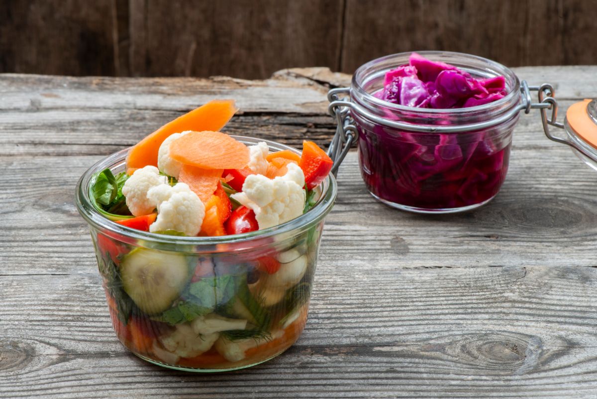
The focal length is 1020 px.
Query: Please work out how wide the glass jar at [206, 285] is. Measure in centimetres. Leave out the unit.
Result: 10.1
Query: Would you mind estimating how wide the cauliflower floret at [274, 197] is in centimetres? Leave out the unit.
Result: 2.6
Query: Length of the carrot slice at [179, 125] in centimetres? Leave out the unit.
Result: 5.7
